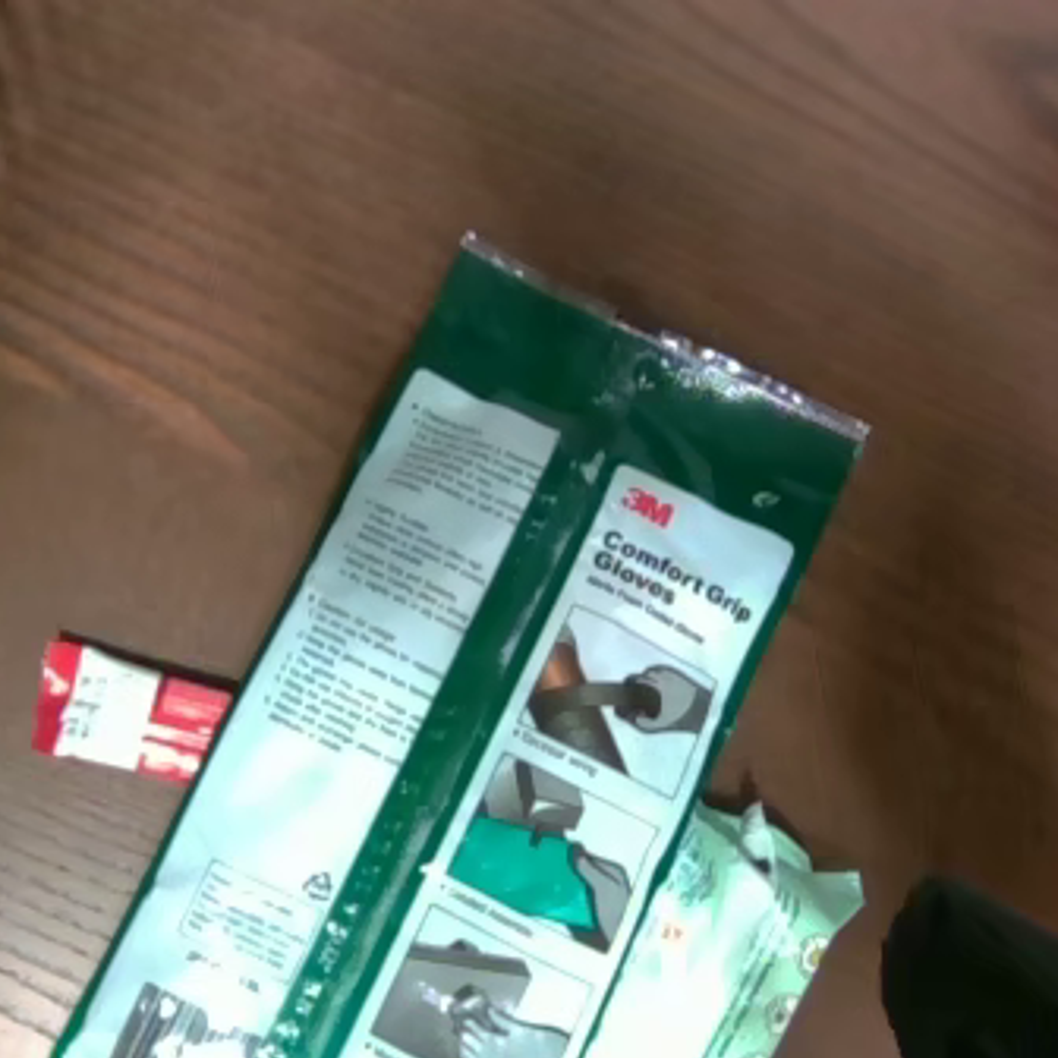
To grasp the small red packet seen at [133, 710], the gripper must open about 3.2 centimetres.
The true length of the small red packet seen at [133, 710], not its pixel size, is 5.3 centimetres.
